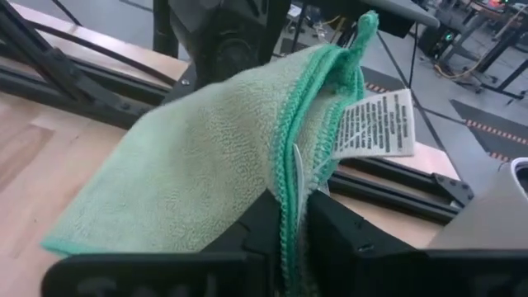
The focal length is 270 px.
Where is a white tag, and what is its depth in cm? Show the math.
Position in the image: (375, 123)
Endpoints: (340, 123), (414, 121)
Span in pixels = sqrt((414 - 340)^2 + (123 - 121)^2) = 74 px
Real span: about 2.7 cm
Distance = focal length * real span / span in pixels = 270 * 2.7 / 74 = 9.9 cm
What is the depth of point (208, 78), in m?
0.239
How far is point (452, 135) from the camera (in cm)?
257.6
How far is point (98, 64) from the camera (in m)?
0.370
